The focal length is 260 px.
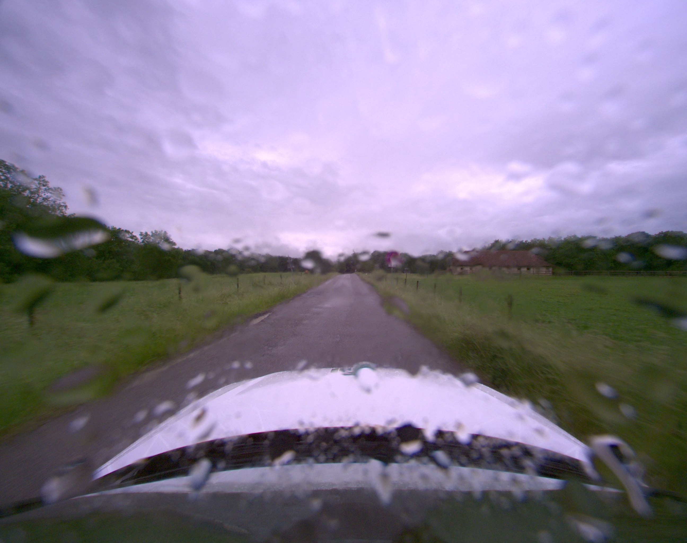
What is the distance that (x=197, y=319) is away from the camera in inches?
272

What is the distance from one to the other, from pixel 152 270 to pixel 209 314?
69.1 m

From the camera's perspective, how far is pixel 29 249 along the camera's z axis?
39.3m

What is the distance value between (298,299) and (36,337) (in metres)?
9.56

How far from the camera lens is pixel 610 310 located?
1202 cm

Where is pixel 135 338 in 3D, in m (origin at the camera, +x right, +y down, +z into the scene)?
(-4.16, 1.32, 5.03)

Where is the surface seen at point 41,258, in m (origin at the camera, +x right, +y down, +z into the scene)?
(-45.52, -1.70, 38.13)

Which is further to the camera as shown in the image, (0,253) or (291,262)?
(0,253)

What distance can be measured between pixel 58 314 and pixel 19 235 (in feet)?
201

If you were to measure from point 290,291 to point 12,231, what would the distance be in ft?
156

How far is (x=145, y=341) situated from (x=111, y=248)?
94.0m

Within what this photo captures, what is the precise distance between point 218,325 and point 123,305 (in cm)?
273

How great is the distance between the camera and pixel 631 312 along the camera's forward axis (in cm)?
1150

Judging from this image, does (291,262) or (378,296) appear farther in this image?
(291,262)

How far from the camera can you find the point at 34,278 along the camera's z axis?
40458mm

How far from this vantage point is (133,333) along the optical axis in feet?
16.6

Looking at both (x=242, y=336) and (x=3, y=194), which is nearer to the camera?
(x=242, y=336)

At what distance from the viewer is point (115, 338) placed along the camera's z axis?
4.24 m

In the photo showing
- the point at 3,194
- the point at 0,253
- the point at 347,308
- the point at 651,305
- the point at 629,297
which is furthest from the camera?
the point at 0,253

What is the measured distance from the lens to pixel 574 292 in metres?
20.5

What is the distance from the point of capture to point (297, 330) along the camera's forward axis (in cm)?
672

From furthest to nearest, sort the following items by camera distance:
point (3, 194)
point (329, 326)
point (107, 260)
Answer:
1. point (107, 260)
2. point (3, 194)
3. point (329, 326)

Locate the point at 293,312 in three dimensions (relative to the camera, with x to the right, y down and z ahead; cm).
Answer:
(-208, 157, 967)
